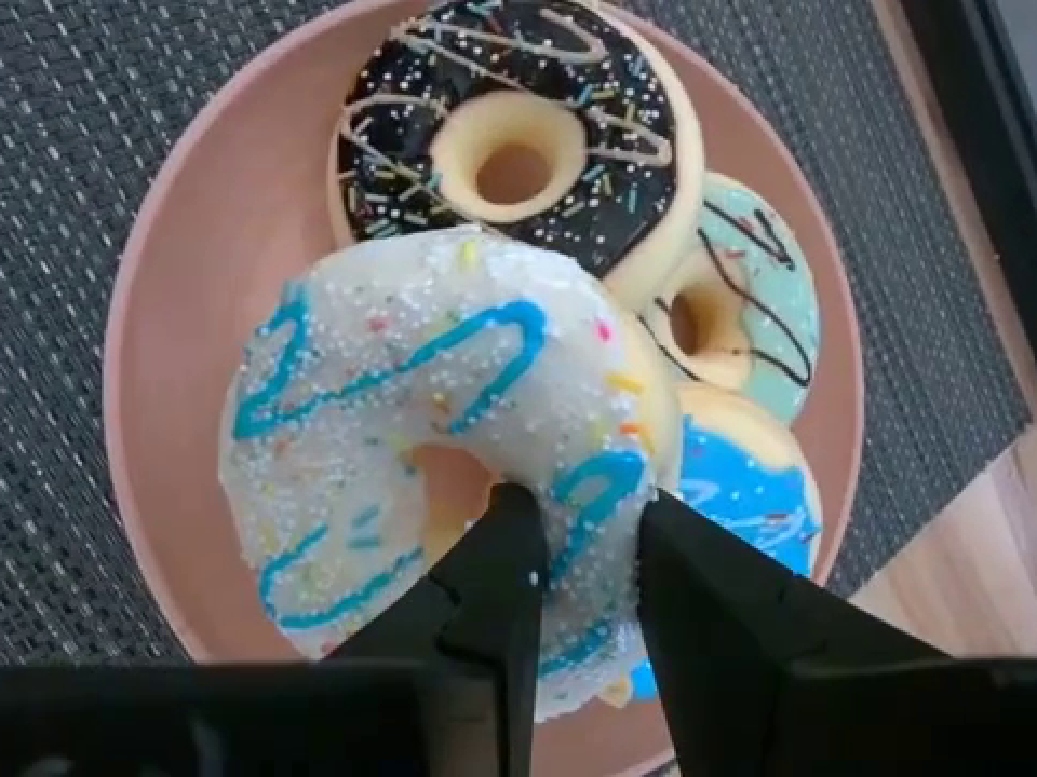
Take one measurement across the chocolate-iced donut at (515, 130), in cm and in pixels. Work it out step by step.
True size ~ 7.4 cm
Edges: (348, 97), (701, 175)
Size in the image = sqrt((701 - 348)**2 + (175 - 97)**2) = 362 px
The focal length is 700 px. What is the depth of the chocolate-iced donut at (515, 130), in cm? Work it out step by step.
Distance from the camera = focal length * true size / size in the image = 700 * 7.4 / 362 = 14.3 cm
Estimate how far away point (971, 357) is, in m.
0.265
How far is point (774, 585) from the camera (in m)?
0.072
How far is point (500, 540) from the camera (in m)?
0.085
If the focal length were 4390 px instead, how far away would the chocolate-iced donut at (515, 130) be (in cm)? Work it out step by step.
Distance from the camera = focal length * true size / size in the image = 4390 * 7.4 / 362 = 89.7 cm
